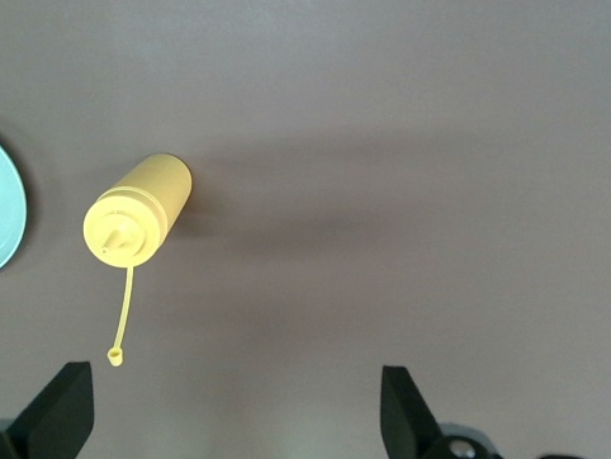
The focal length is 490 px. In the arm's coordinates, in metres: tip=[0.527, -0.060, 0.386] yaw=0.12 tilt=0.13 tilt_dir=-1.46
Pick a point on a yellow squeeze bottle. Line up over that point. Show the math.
Yellow squeeze bottle: pixel (132, 219)
Spot straight below the gripper: (261, 165)
Gap right in the image ≈ -0.098 m
Gap up in the image ≈ -0.011 m
Image right, in the arm's axes = (cos(yaw), sin(yaw)) = (cos(0.12), sin(0.12)) = (0.993, 0.120)
Image up, in the arm's axes = (-sin(yaw), cos(yaw)) = (-0.120, 0.993)
Move = gap right × image right + gap up × image up = -0.098 × (0.993, 0.120) + (-0.011) × (-0.120, 0.993) = (-0.096, -0.023) m
Target = tip + move = (0.527, -0.060) + (-0.096, -0.023) = (0.431, -0.083) m
Distance to move = √((-0.096)² + (-0.023)²) = 0.099 m
Lined up before moving (within 0.02 m)? 0.099 ≥ 0.02, so no
